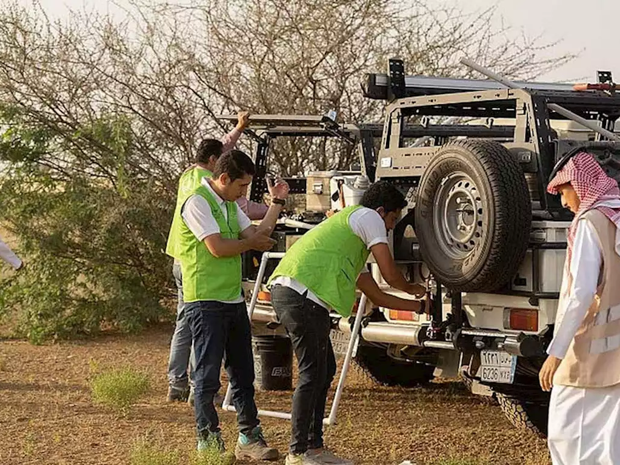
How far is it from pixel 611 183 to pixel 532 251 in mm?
901

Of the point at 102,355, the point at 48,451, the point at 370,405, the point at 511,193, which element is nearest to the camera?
the point at 511,193

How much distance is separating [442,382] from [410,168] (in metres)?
3.18

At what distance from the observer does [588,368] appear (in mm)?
5109

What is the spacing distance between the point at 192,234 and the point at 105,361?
4.92 meters

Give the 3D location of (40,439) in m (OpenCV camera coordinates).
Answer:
(-1.77, 1.36, 7.56)

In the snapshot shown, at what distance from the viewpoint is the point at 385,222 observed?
21.1 ft

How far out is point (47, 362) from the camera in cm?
1121

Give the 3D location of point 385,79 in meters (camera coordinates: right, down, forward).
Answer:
(0.50, -1.02, 7.67)

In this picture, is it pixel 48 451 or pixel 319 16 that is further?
pixel 319 16

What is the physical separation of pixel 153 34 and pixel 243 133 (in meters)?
3.95

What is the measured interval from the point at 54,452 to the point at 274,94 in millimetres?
6545

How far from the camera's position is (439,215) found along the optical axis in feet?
21.1

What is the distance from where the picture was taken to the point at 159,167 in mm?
13087

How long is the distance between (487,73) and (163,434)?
10.6 feet

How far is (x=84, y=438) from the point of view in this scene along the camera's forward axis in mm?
7562

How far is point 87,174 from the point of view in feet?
43.0

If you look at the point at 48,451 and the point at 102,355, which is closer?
the point at 48,451

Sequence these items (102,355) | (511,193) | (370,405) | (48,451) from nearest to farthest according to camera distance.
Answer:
(511,193)
(48,451)
(370,405)
(102,355)

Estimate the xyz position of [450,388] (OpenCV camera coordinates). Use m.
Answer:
(1.15, 1.27, 9.45)

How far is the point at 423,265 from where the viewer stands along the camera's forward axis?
6854mm

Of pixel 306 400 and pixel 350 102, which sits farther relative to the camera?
pixel 350 102

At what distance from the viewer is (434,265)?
20.9 ft
